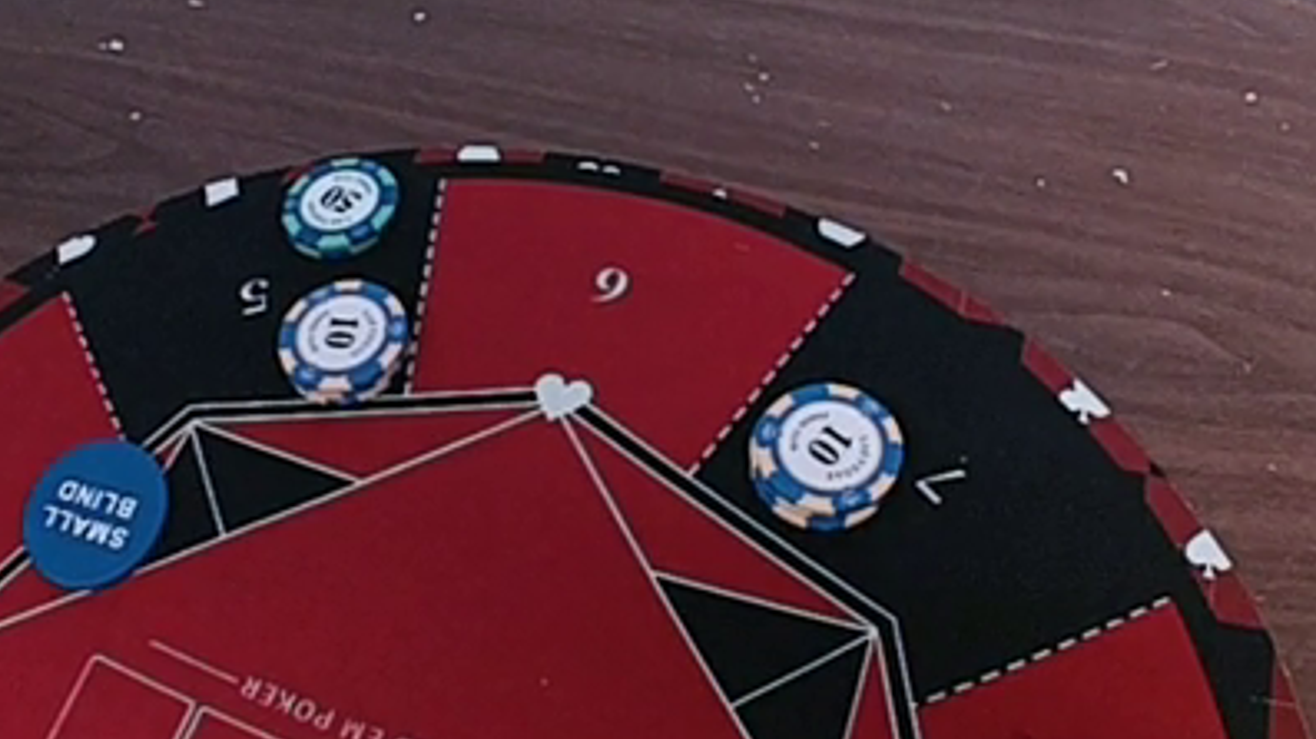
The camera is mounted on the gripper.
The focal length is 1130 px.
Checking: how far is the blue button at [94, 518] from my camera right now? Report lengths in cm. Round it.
29 centimetres
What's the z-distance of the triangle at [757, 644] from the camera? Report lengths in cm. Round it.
27 centimetres
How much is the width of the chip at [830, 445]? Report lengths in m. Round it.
0.04 metres
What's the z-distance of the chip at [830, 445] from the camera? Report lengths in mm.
299 millimetres
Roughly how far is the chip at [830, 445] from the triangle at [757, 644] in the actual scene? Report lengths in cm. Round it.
6 centimetres
